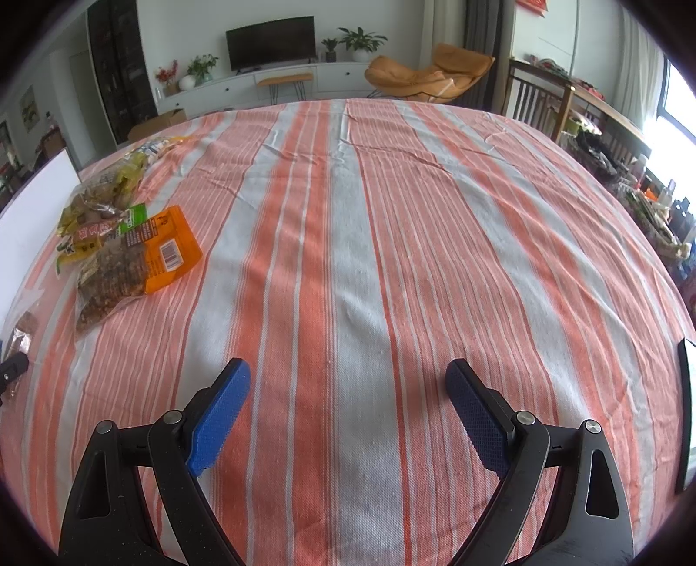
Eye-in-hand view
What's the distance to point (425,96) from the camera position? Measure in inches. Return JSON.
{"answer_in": 51.5}
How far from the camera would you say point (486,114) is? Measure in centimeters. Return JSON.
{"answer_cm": 41.4}
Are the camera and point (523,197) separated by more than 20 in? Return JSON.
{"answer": false}
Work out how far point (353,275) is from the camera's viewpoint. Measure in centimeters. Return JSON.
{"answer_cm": 15.8}
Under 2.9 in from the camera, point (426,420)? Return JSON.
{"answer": false}
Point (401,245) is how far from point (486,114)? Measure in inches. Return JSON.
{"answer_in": 19.0}
